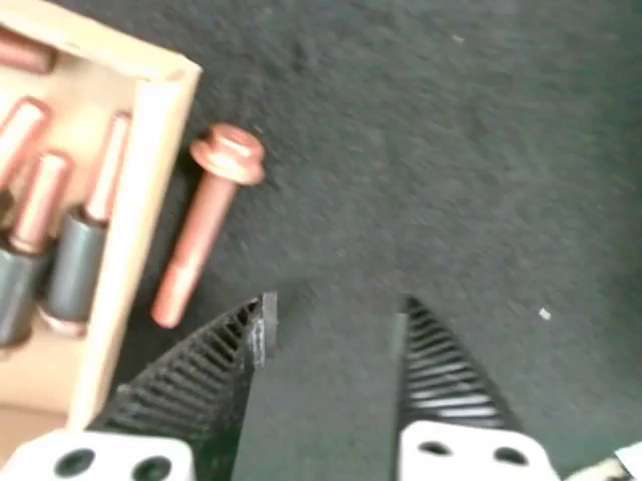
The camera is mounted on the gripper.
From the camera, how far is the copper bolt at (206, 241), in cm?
16.0 cm

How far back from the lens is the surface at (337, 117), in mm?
150 mm

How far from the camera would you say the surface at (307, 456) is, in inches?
9.1 in

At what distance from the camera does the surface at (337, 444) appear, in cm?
22.8 cm

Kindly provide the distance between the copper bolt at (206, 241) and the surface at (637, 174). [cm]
16.2 cm

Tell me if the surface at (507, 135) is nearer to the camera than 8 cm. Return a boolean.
False

